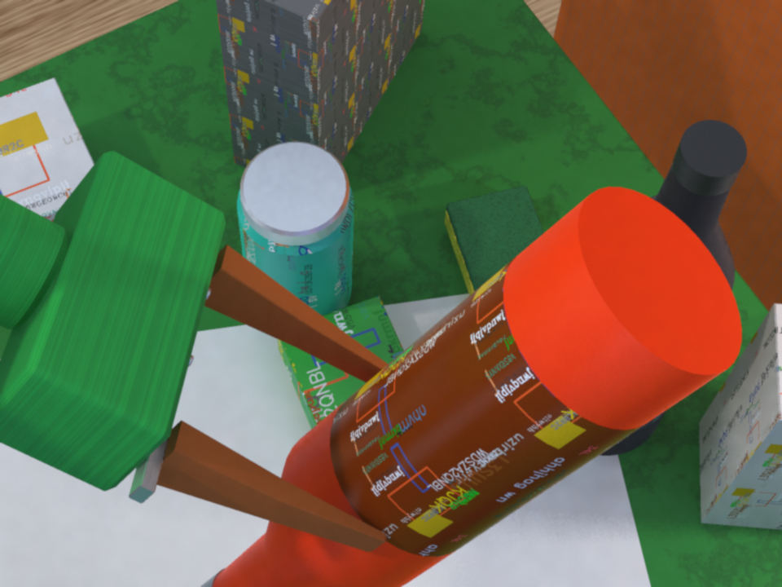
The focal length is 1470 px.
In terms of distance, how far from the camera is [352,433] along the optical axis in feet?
1.875

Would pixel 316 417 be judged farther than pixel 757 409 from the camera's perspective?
Yes

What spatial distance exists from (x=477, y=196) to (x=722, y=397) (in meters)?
0.225

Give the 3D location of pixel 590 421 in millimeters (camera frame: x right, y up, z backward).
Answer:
(69, -44, -507)

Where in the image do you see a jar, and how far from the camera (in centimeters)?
(300,222), 82.4 centimeters

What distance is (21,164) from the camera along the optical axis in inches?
35.98

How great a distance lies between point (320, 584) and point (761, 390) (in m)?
0.287

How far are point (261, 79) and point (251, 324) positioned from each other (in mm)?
315

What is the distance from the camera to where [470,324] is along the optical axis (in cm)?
52.6

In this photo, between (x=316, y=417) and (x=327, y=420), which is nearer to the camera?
(x=327, y=420)

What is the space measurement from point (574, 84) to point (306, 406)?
0.313m

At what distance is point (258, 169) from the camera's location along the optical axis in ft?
2.749

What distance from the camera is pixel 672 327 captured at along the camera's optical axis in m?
0.494

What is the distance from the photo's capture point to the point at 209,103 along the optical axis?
1015mm

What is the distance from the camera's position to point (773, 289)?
1.302 m

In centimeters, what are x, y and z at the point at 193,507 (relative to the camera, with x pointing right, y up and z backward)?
(-11.9, -12.9, -88.8)

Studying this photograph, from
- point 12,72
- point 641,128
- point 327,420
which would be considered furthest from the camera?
point 12,72

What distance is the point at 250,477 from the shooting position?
53.8 centimetres
